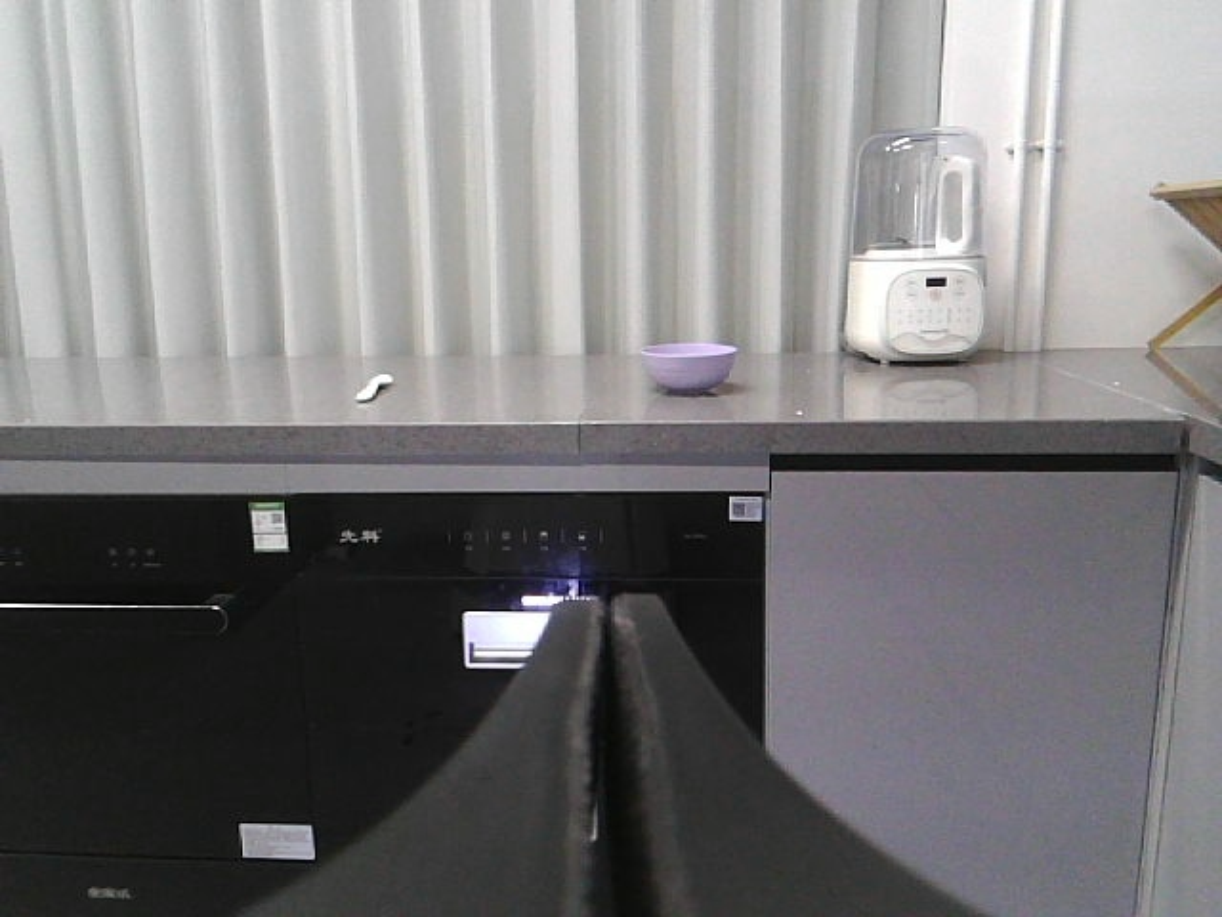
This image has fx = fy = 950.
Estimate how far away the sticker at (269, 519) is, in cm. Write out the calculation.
True size ≈ 6.6 cm
Opposite edges: (269, 501), (269, 553)
Size in the image = 553 - 501 = 52 px
Distance from the camera = focal length * true size / size in the image = 950 * 6.6 / 52 = 120.6 cm
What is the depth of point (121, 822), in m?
1.277
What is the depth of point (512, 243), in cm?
173.2
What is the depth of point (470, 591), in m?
1.181
